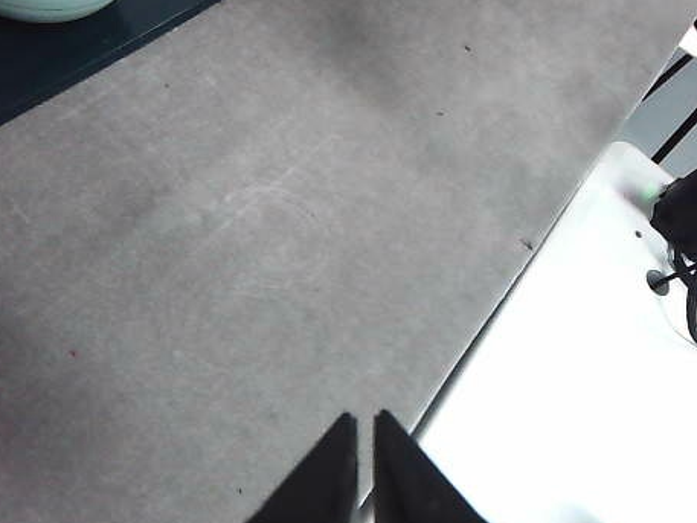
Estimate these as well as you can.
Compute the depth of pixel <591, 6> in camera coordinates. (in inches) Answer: Around 23.7 inches
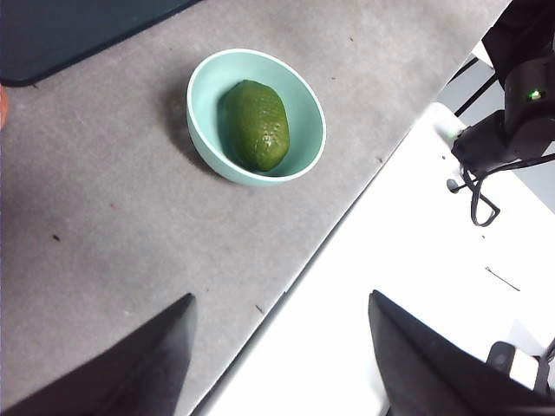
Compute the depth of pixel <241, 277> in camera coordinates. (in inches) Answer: Around 12.8 inches
